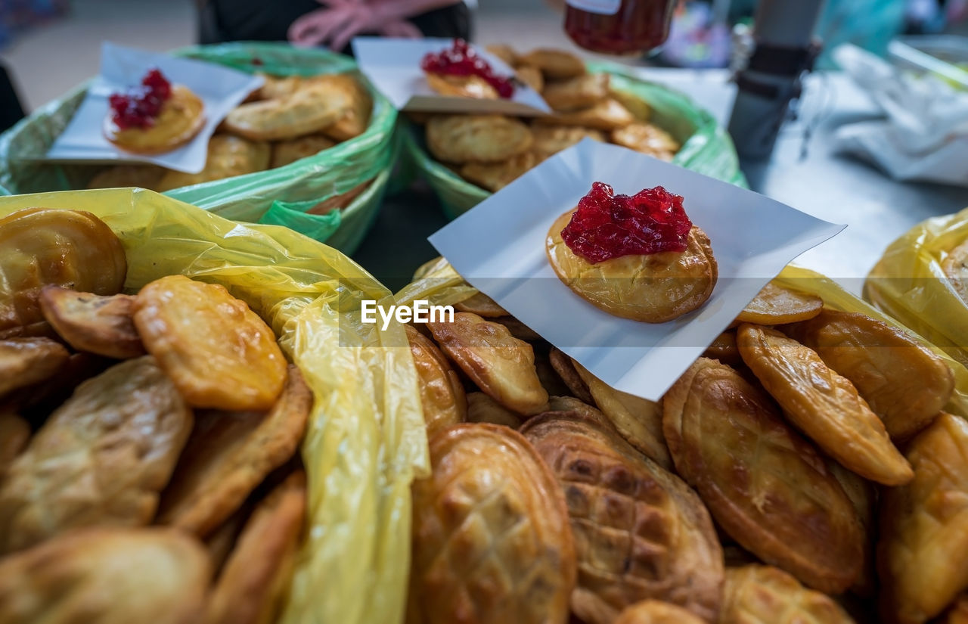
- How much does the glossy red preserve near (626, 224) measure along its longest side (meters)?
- About 0.055 metres.
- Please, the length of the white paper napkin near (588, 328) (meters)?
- About 0.177 metres.
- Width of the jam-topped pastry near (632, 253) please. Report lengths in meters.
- About 0.073 metres.
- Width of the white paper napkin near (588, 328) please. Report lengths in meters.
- About 0.108 metres.
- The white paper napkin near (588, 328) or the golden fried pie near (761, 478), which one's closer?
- The golden fried pie.
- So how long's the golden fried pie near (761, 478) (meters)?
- About 0.096 metres.
